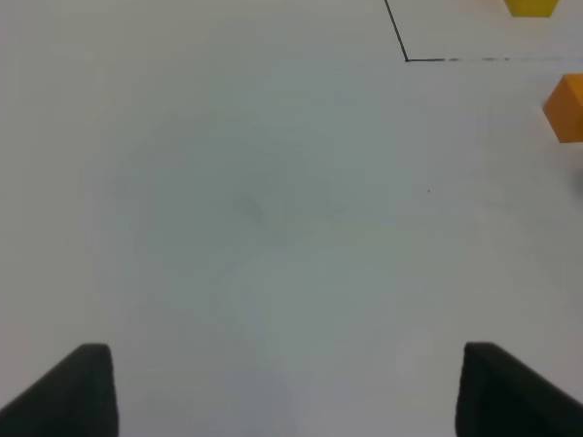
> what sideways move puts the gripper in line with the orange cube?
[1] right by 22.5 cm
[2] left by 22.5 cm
[1]
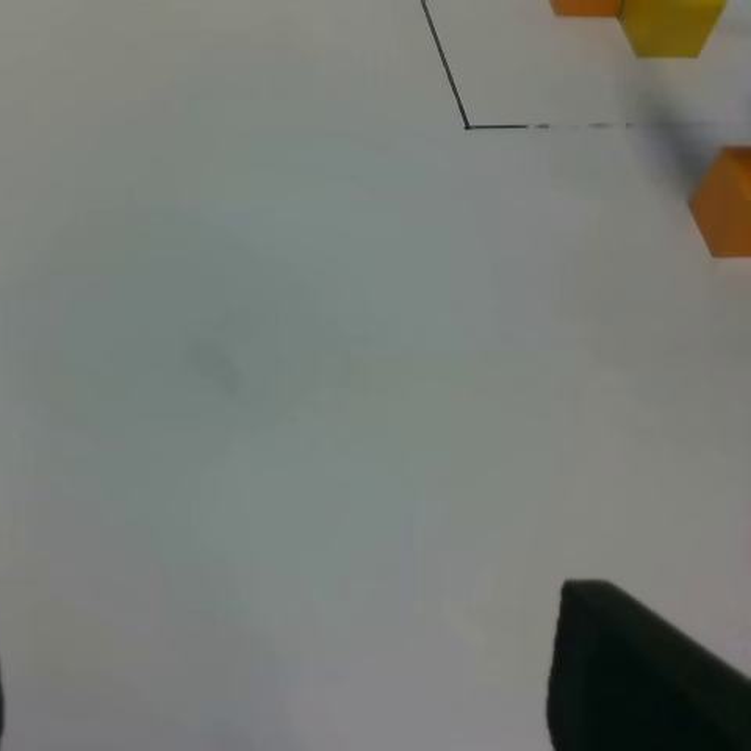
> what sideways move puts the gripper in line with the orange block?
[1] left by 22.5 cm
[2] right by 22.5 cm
[2]
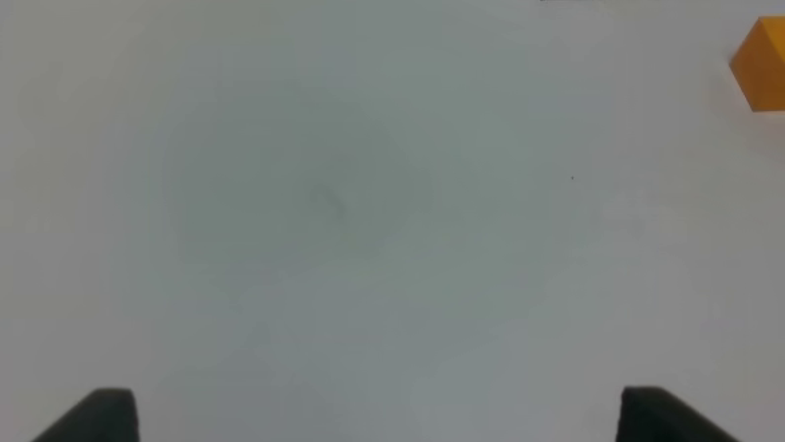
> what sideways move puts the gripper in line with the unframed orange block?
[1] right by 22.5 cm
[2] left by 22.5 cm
[1]
